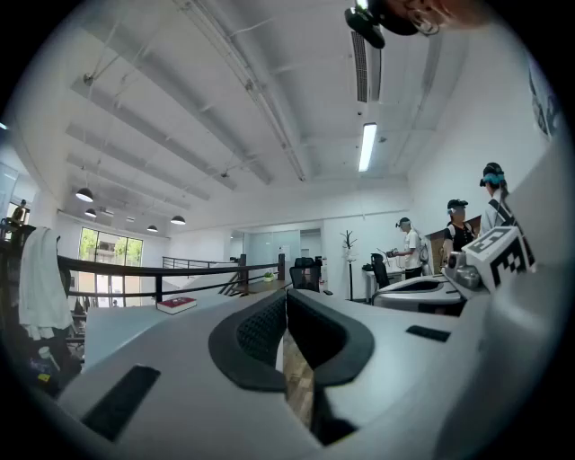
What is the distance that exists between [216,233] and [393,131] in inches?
245.12

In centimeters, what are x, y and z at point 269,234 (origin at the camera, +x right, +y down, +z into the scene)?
(-72.8, 37.1, 617.2)

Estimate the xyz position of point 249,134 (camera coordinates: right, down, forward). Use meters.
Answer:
(-0.804, -2.025, 2.613)

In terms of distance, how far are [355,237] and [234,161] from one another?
3921mm

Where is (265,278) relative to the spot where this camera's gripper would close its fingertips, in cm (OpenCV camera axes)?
(-37.9, 91.6, 225.7)

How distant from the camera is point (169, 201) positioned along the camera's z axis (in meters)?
4.70

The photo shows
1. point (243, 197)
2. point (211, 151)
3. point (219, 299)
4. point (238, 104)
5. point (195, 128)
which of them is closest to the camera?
point (219, 299)

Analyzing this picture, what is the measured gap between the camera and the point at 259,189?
4678 mm

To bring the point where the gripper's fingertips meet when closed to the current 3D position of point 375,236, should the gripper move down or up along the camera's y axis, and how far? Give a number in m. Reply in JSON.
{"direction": "down", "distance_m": 0.222}

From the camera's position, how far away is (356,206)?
11.183 ft

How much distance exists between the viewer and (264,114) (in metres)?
1.94

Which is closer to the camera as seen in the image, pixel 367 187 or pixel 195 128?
pixel 195 128

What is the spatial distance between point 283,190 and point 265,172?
83.0cm

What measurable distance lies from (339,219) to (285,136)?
2426mm

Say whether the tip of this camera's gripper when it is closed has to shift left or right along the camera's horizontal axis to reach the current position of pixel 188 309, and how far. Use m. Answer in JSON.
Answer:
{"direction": "left", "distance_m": 0.749}

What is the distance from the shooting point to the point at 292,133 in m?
2.26

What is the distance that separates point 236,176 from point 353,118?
3.72 meters

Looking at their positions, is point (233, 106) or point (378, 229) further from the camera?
point (378, 229)

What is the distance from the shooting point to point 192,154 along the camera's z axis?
10.218 ft

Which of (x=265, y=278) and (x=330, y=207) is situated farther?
(x=330, y=207)

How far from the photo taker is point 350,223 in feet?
11.05

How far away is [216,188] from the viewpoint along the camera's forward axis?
4.80m

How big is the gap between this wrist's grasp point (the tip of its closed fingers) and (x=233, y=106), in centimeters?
306.0

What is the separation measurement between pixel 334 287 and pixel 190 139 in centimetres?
517.1

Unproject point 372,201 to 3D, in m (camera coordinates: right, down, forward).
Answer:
(2.330, -0.655, 3.273)

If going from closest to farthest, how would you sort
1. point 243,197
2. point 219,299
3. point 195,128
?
point 219,299, point 195,128, point 243,197

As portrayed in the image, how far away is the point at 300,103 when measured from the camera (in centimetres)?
185.1
